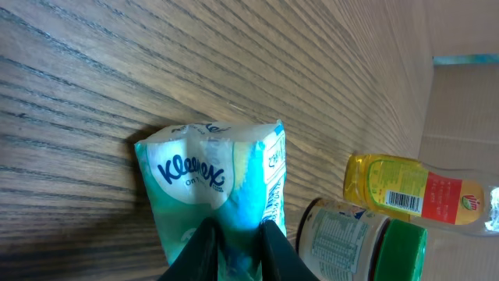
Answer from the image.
the depth move for the soft tissue pack at [212, 163] to reach the jar at [357, 246], relative to the camera, is farther
best vertical move in the frame to get closer to the soft tissue pack at [212, 163]: up
Moving the soft tissue pack at [212, 163] over to the jar at [357, 246] requires a horizontal shift in the frame to the right.
the on-screen vertical direction for getting the soft tissue pack at [212, 163] to the jar at [357, 246] is down
